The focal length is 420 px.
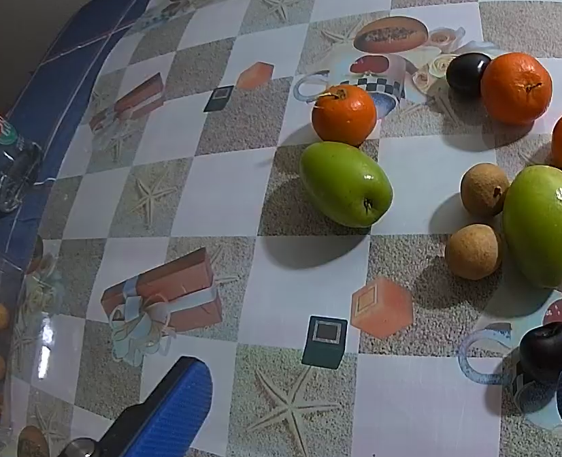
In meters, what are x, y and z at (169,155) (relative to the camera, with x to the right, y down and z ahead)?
(-0.086, -0.054, 0.307)

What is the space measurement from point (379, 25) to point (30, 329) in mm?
368

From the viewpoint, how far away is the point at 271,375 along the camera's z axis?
20.1 cm

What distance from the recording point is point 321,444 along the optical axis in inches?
6.95

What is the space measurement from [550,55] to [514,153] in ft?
0.280

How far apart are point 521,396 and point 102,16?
0.674 meters

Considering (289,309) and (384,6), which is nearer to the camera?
(289,309)

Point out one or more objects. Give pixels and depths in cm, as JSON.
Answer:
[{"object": "dark cherry", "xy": [548, 349], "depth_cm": 13.3}, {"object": "tabletop", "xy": [426, 427], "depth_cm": 16.0}]

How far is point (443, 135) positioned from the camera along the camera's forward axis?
21.9 cm

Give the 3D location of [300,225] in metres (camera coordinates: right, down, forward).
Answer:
(0.011, -0.001, 0.232)

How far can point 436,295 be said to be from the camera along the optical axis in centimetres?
18.4

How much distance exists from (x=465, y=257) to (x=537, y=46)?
0.166 m

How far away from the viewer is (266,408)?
7.69 inches

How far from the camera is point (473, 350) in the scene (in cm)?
16.5

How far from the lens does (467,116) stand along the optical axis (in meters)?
0.217

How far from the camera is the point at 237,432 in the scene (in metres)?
0.196

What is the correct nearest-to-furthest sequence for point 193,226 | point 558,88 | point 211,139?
point 558,88 → point 193,226 → point 211,139

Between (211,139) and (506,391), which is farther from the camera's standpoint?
(211,139)
